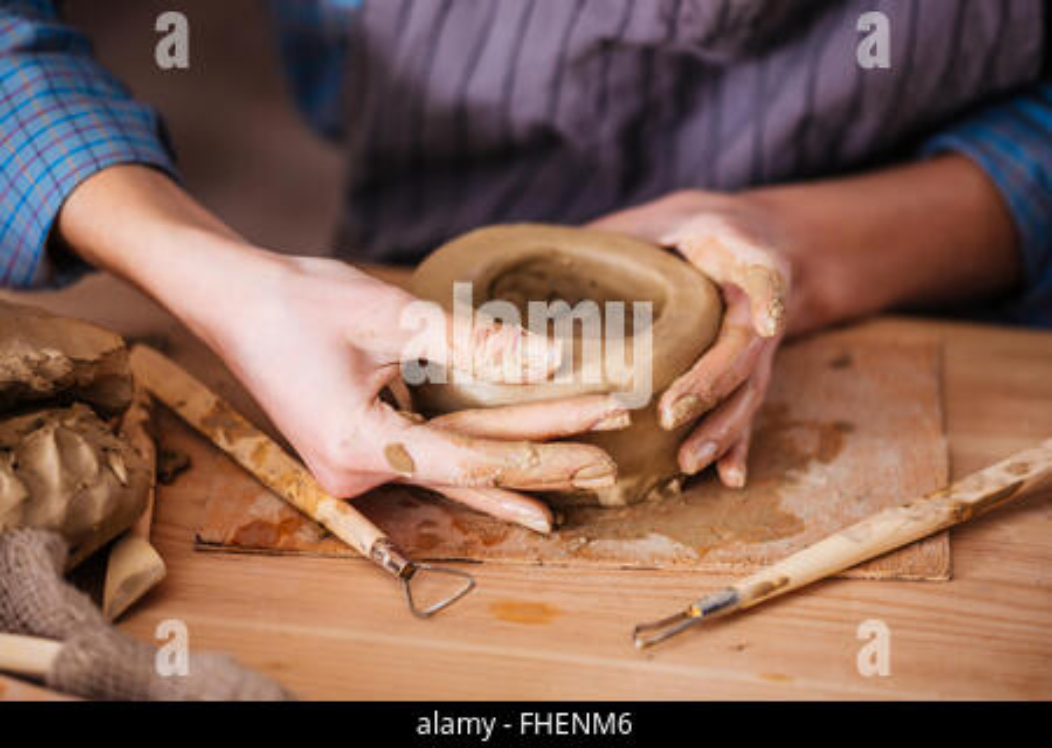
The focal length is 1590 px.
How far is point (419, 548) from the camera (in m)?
0.68
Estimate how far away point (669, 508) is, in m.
0.70
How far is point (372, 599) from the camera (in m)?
0.65
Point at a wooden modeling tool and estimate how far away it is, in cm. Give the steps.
Location: (281, 473)
Opposite edges: (132, 354), (452, 604)
Span in pixels = sqrt((452 - 132)**2 + (604 - 354)**2) = 406 px
Actual span ~ 18.0 cm
Depth = focal length * actual span / span in pixels = 1590 * 18.0 / 406 = 70.5 cm
